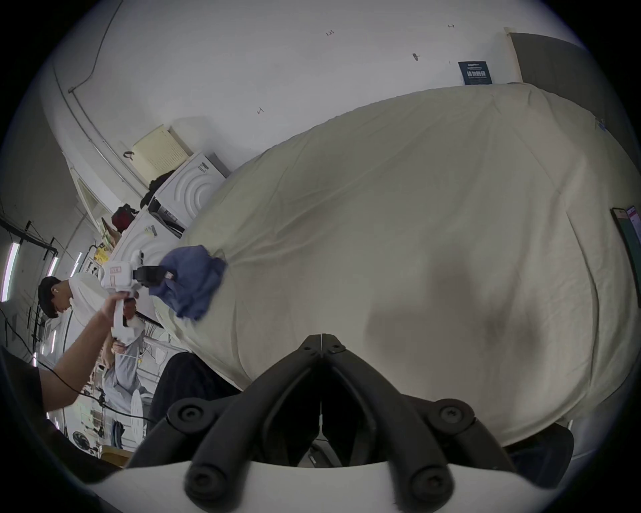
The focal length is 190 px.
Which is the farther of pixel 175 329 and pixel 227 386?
pixel 175 329

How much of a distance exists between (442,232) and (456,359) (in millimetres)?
140

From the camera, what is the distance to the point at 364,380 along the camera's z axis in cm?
6.4

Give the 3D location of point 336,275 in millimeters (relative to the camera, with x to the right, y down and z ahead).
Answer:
(19, 23, 235)

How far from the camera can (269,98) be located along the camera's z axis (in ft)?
2.884

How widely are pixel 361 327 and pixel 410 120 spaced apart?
1.731 ft

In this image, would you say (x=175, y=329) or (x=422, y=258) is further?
(x=175, y=329)

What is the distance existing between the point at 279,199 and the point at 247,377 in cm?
39.1

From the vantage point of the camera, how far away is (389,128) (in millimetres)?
409

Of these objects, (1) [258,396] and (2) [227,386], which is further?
(2) [227,386]

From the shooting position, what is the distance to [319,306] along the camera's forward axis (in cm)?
22.2

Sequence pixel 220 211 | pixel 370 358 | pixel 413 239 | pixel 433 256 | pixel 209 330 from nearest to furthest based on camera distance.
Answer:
1. pixel 370 358
2. pixel 433 256
3. pixel 413 239
4. pixel 209 330
5. pixel 220 211

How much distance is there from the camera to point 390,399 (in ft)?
0.166

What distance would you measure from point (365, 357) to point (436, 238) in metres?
0.151

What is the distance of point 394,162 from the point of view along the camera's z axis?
30.8cm

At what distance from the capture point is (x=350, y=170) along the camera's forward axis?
1.200 ft

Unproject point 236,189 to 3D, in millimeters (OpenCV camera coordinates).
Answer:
(-399, -318, 803)

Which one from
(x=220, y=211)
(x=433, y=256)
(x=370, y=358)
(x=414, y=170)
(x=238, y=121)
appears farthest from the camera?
(x=238, y=121)

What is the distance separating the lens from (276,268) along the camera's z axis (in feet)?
0.989

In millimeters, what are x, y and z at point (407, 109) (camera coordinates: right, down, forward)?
(284, -480, 453)

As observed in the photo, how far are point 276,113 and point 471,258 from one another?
1.298 meters

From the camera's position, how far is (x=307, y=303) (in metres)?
0.233
